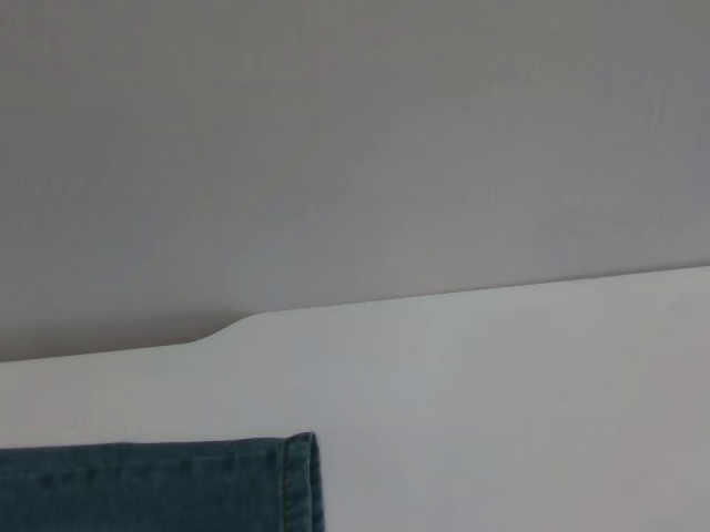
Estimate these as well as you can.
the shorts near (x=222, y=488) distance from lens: 428 mm
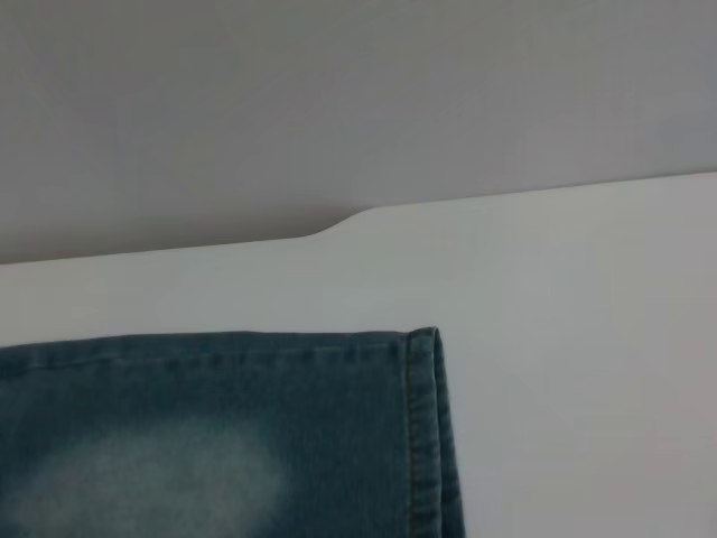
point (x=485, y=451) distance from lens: 372 mm
